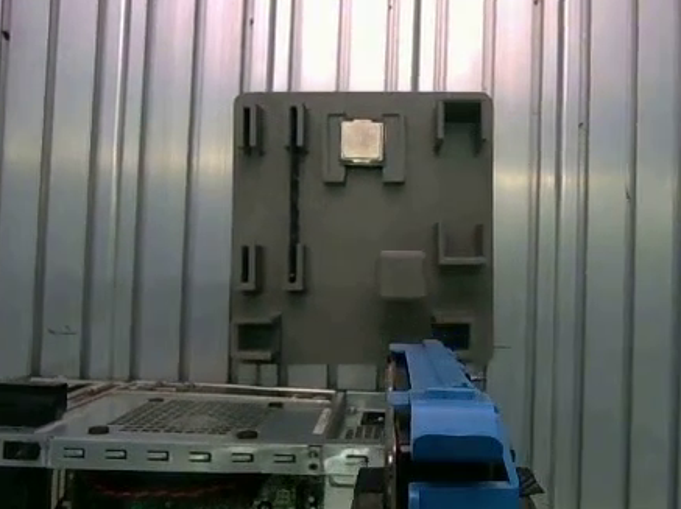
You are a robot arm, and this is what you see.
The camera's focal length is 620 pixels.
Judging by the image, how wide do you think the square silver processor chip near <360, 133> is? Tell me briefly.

The real-world width of the square silver processor chip near <360, 133> is close to 3.4 cm.

